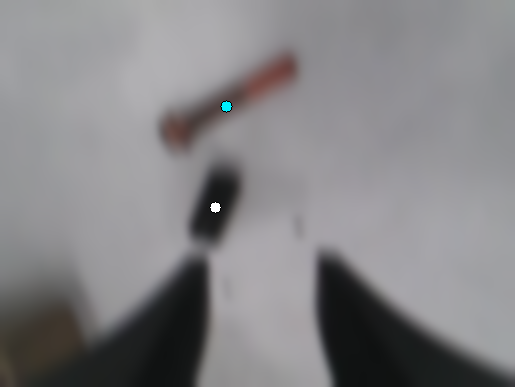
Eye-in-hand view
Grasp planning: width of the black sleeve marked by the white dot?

1.8 centimeters

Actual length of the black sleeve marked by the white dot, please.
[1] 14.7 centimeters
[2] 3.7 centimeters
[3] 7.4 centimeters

2

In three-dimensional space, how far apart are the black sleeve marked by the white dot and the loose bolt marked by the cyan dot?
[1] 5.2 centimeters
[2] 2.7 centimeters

1

